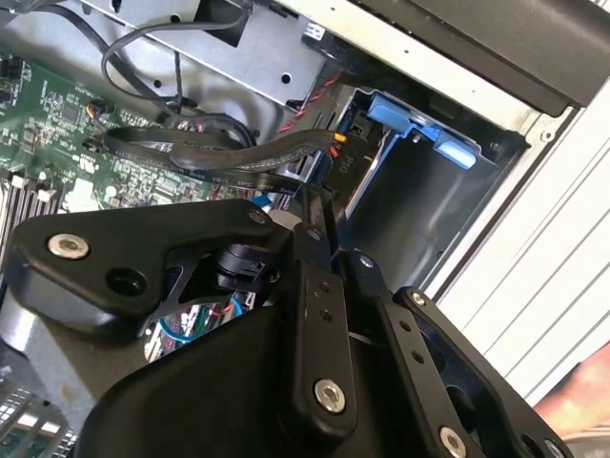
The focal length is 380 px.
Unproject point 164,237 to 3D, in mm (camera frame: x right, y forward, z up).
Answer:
(-32, 87, -2)

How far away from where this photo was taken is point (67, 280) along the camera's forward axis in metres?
0.065

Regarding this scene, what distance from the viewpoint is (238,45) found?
192 millimetres

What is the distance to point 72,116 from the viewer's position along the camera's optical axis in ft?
0.927

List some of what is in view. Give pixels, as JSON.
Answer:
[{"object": "flat black disk wire", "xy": [220, 158]}]

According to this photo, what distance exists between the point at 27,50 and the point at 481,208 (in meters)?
0.326

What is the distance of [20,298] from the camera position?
0.067m

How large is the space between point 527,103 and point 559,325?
1.052 feet

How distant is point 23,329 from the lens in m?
0.068

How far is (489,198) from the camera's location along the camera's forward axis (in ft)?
0.498

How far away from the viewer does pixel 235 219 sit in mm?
107

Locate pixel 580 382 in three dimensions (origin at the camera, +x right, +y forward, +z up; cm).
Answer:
(36.8, 49.6, -20.5)

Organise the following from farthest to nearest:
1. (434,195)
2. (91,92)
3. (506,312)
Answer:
(506,312), (91,92), (434,195)

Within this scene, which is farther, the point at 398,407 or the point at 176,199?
the point at 176,199

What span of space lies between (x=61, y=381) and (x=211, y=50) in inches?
6.88

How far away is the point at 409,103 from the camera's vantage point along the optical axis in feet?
0.495

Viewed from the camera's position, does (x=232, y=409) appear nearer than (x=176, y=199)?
Yes

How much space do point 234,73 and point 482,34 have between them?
0.121 meters
